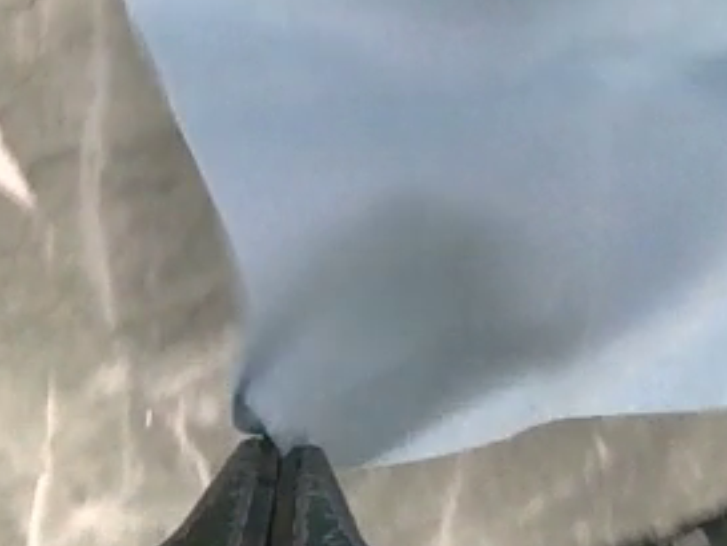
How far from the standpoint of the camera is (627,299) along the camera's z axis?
0.161 meters

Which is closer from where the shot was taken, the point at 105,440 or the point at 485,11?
the point at 485,11

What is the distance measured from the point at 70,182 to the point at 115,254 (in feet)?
0.040

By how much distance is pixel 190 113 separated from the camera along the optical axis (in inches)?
5.74

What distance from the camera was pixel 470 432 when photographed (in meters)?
0.172

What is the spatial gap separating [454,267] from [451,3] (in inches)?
1.35

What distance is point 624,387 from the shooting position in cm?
17.2

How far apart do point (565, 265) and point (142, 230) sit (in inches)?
2.27

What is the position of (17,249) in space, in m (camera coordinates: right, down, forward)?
(-0.047, -0.003, 0.154)

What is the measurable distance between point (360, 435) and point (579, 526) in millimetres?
54

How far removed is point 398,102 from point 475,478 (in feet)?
0.233

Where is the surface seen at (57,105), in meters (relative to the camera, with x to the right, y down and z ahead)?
(-0.039, -0.021, 0.145)

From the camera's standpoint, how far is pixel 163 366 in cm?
16.8

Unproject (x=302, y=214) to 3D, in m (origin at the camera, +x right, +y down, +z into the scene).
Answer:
(-0.008, -0.007, 0.149)

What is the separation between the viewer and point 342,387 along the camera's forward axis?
16.3 cm

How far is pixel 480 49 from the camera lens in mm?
148

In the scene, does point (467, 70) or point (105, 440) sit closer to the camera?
point (467, 70)

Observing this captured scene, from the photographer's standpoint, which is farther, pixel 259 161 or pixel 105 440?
pixel 105 440

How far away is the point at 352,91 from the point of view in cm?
14.6

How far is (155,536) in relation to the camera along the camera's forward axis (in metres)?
0.184
